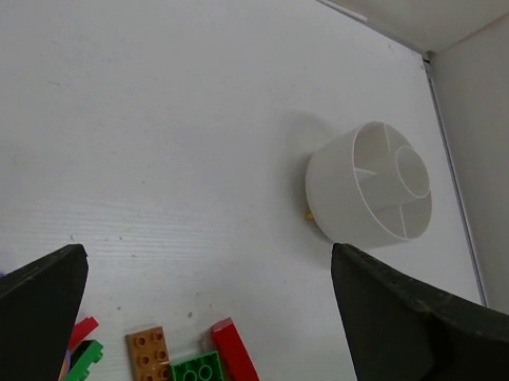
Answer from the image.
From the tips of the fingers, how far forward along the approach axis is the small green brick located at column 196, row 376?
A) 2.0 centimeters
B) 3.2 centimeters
B
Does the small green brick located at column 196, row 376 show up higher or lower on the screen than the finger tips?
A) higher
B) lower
B
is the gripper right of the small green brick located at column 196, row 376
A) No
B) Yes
B
